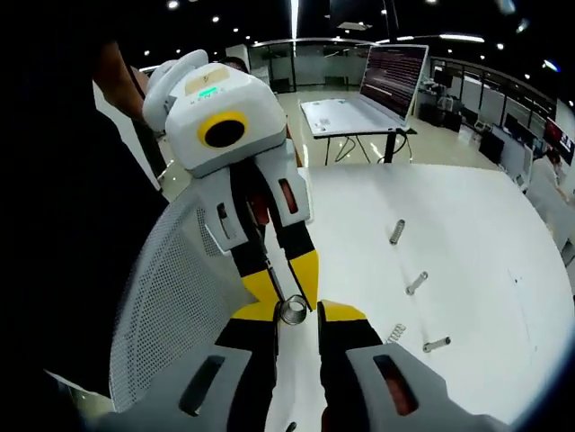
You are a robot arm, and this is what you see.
<question>Find the depth of point (157, 350). In cm, please. Just the number.</question>
<answer>14.9</answer>
<question>Find the depth of point (348, 93). In cm, please. Just the number.</question>
<answer>446.6</answer>
<question>Find the depth of point (390, 101). In cm, please. Just the number.</question>
<answer>41.7</answer>
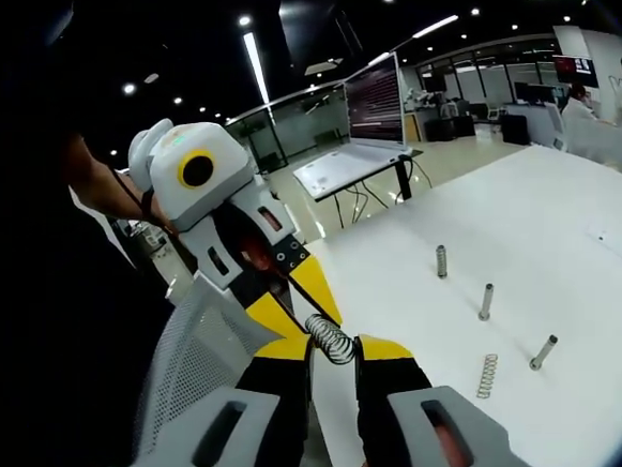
<question>Find the depth of point (179, 340). In cm, please. Just the number.</question>
<answer>20.1</answer>
<question>Find the depth of point (411, 264). In cm, please. Just the number.</question>
<answer>37.3</answer>
<question>Find the depth of point (290, 144). In cm, please. Just the number.</question>
<answer>577.2</answer>
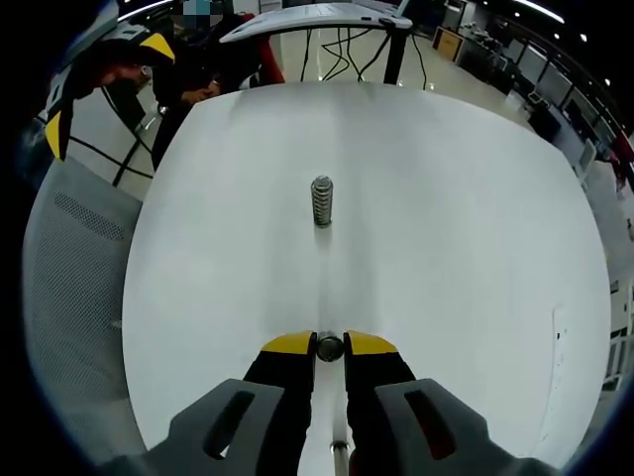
<question>Find the depth of point (335, 110). In cm, please. Just the number.</question>
<answer>26.3</answer>
<question>Find the depth of point (419, 238). In cm, please. Just the number.</question>
<answer>18.8</answer>
<question>Find the depth of point (501, 210). In cm, please. Just the number.</question>
<answer>20.5</answer>
